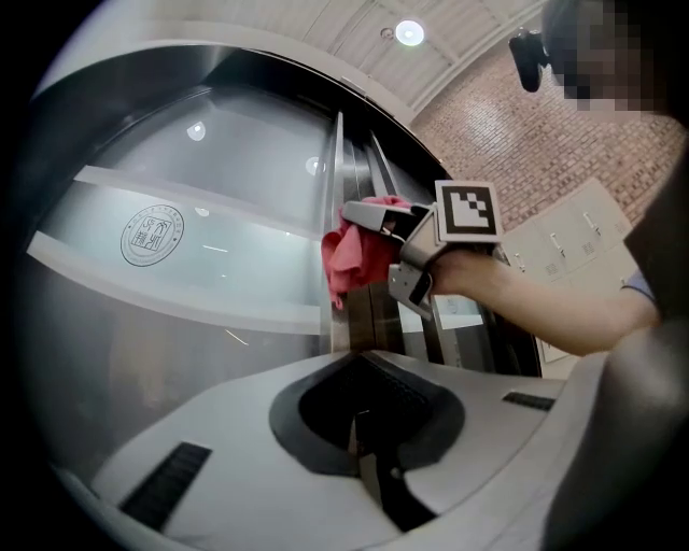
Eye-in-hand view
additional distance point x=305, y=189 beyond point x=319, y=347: 145 mm.
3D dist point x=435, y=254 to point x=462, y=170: 2379 mm.
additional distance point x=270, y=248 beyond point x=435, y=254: 136 mm.
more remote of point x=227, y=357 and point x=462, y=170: Point x=462, y=170.
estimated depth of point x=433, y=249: 152 mm.
